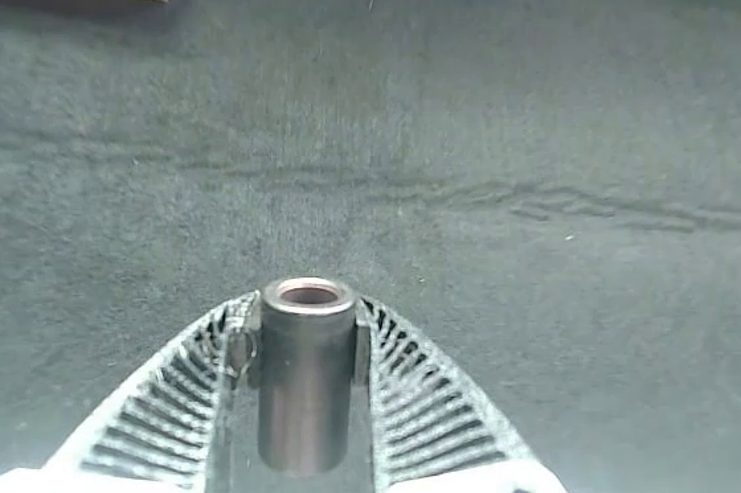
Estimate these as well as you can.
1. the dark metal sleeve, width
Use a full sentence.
Side to side, the width of the dark metal sleeve is about 0.019 m.
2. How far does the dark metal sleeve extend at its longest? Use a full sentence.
Taking its longest dimension, the dark metal sleeve measures about 0.040 m.
